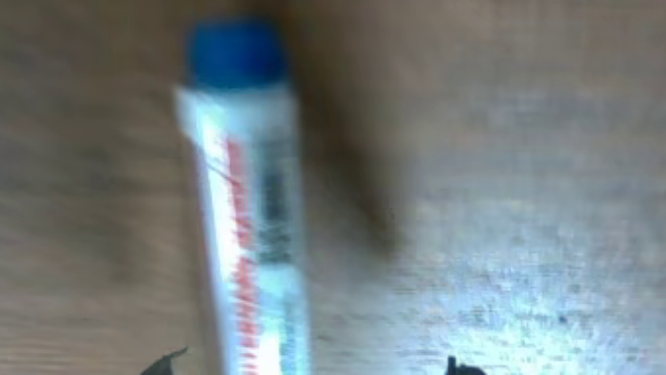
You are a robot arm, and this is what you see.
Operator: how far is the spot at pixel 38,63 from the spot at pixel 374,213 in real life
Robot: 0.060m
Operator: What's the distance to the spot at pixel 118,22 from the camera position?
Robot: 0.098m
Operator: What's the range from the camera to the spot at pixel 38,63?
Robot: 0.099m
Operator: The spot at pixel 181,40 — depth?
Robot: 0.100m
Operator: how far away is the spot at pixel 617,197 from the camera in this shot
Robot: 0.113m
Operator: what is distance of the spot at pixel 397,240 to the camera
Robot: 0.114m
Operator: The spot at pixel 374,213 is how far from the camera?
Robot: 0.112m
